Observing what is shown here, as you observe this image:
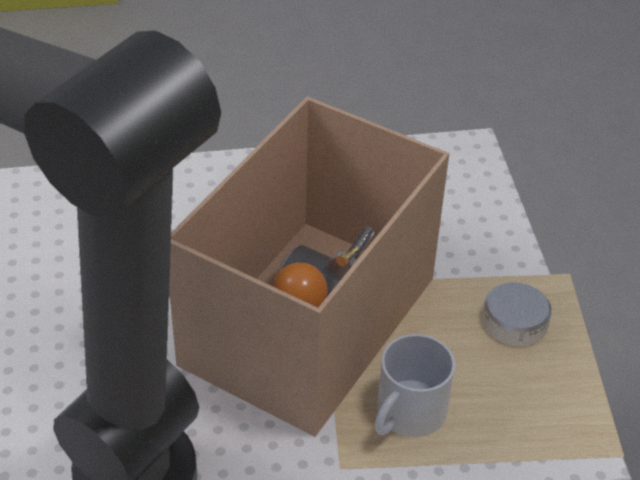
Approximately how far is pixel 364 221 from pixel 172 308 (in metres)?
0.314

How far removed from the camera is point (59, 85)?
3.100 ft

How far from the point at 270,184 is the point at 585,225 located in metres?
1.305

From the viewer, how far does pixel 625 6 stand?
127.03 inches

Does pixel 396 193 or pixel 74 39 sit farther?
pixel 74 39

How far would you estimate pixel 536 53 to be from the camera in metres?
3.066

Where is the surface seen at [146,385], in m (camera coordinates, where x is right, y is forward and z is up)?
(-0.169, 1.163, -0.142)

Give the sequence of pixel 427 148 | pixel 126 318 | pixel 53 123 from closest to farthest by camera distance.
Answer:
pixel 53 123 < pixel 126 318 < pixel 427 148

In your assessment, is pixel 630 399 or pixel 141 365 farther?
pixel 630 399

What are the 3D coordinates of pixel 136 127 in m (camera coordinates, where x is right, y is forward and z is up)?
(-0.137, 0.889, 0.084)

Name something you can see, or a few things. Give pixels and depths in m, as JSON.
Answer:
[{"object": "can", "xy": [516, 314], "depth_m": 1.491}, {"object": "ball", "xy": [302, 283], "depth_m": 1.414}]

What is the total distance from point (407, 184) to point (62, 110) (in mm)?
679

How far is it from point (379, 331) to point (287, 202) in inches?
8.74

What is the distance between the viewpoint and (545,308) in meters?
1.499

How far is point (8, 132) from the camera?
2797 mm

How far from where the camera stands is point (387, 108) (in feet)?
9.493

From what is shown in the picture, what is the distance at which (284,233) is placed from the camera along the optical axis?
5.213ft

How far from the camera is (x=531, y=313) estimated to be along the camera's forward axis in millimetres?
1493
